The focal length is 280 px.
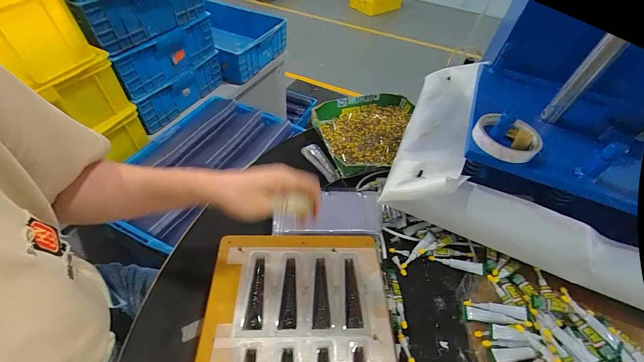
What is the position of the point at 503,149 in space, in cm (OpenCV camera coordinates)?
(25.8, -4.5, 39.9)

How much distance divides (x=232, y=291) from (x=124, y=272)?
24.4cm

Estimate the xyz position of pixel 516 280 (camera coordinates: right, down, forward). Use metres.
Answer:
(0.305, 0.156, 0.440)

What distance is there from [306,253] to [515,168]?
32.8 centimetres

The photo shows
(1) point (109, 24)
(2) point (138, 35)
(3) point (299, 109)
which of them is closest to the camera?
(1) point (109, 24)

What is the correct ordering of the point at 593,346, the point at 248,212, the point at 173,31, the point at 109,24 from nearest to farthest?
1. the point at 248,212
2. the point at 593,346
3. the point at 109,24
4. the point at 173,31

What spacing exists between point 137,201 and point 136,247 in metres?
0.483

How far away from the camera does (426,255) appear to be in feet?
1.486

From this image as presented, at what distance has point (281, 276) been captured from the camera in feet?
1.236

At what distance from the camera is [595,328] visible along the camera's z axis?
1.264 feet

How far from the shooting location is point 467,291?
0.429 metres

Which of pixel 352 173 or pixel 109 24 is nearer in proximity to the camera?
pixel 352 173

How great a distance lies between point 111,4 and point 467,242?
2.970 ft

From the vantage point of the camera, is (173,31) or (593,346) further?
(173,31)

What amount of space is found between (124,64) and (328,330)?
31.38 inches

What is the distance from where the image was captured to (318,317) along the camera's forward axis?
1.160ft

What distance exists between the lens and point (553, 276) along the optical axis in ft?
1.423

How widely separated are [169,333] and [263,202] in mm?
226

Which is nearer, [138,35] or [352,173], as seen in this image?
[352,173]

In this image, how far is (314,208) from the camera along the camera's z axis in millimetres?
319

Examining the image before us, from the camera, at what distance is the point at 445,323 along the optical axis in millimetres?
396

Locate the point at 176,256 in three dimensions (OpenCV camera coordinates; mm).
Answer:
(-218, 113, 420)

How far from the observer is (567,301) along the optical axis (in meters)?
0.409
